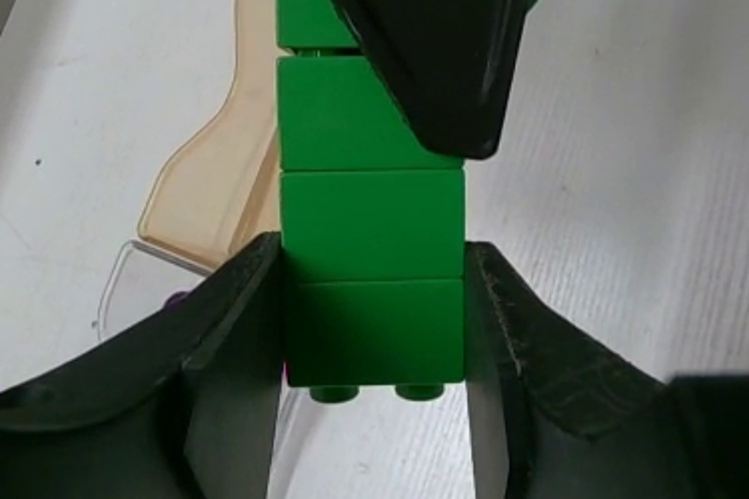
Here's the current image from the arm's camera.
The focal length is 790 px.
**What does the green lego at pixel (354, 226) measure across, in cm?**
It measures about 1.9 cm.

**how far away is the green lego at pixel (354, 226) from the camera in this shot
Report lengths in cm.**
The green lego at pixel (354, 226) sits about 13.4 cm away.

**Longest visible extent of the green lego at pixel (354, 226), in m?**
0.031 m, roughly.

